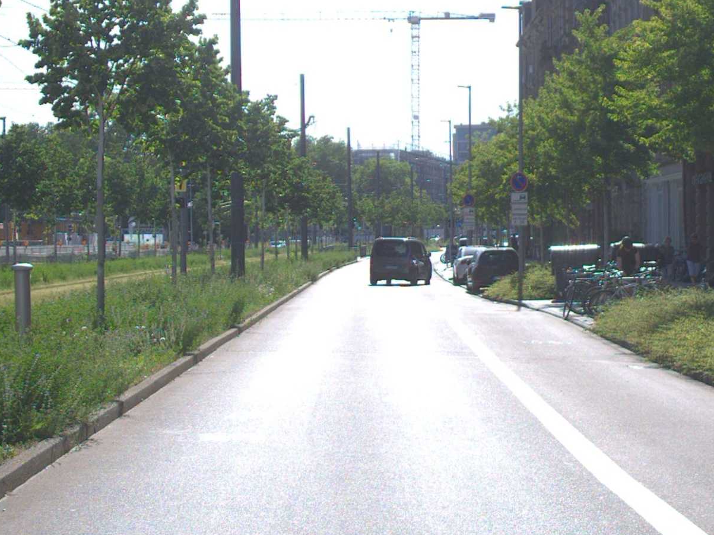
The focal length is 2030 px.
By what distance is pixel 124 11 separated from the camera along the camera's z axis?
26615 mm

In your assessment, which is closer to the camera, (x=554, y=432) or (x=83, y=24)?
(x=554, y=432)

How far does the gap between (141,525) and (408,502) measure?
178cm

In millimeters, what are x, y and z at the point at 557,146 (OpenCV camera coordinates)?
(6524, -3923, 65999)

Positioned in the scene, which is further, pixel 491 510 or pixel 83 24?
pixel 83 24

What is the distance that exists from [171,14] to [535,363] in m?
6.70

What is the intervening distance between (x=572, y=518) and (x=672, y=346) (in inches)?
664

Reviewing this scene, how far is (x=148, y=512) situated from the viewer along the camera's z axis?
11654 millimetres

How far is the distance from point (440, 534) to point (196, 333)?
50.8 ft

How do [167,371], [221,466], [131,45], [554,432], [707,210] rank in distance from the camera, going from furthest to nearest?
[707,210], [131,45], [167,371], [554,432], [221,466]

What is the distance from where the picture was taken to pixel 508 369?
25963mm

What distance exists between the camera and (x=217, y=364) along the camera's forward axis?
82.9 ft

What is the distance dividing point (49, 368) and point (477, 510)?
4.68 metres

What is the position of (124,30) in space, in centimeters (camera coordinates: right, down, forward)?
(-291, -295, 2553)

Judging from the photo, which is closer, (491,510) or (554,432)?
(491,510)

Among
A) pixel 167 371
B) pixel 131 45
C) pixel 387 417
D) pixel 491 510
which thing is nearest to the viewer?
pixel 491 510

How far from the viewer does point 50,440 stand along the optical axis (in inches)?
571

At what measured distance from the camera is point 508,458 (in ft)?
49.0

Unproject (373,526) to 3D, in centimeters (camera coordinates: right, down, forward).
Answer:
(9, 141, 1109)

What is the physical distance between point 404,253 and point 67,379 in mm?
61843

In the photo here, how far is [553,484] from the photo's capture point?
1338 centimetres

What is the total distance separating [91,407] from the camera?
15706 millimetres

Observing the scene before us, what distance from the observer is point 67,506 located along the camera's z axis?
11802 millimetres
